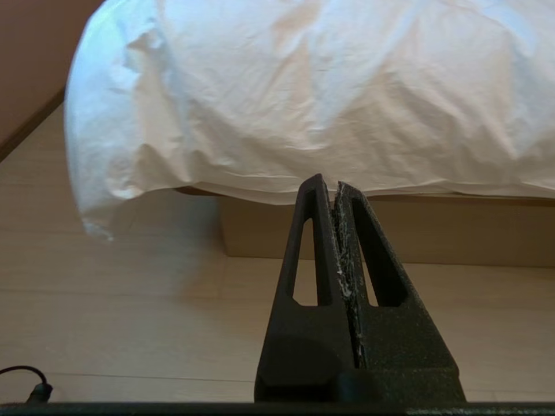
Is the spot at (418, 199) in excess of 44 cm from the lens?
yes

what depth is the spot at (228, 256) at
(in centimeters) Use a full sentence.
The spot at (228, 256) is at a depth of 101.5 cm.

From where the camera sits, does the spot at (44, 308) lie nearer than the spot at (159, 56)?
no

